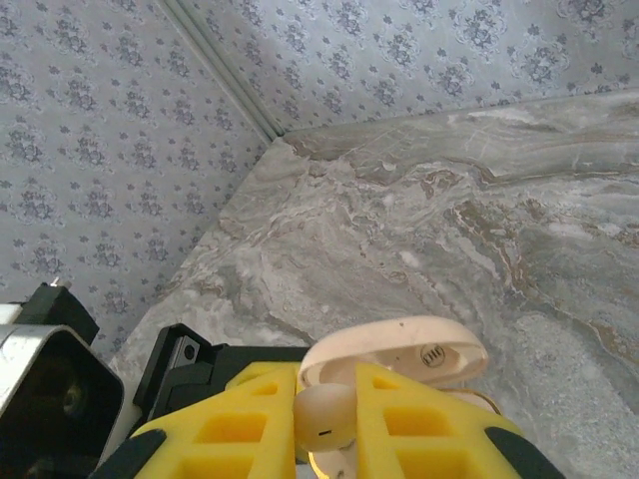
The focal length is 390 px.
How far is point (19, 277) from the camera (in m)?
0.581
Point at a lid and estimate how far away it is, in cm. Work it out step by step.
Location: (431, 349)
Edges: (307, 352), (485, 350)
Apparent size = √((485 - 307)² + (352 - 350)²) = 178 px
True size ≈ 4.8 cm
Distance from the camera = focal length × true size / apparent size = 390 × 4.8 / 178 = 10.5 cm
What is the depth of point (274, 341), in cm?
47.2
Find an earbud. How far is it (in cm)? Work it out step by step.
Location: (324, 408)
Edges: (324, 383), (324, 450)
Apparent size = 450 - 383 = 67 px
True size ≈ 1.4 cm
Distance from the camera = focal length × true size / apparent size = 390 × 1.4 / 67 = 8.1 cm
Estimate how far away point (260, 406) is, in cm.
7.2
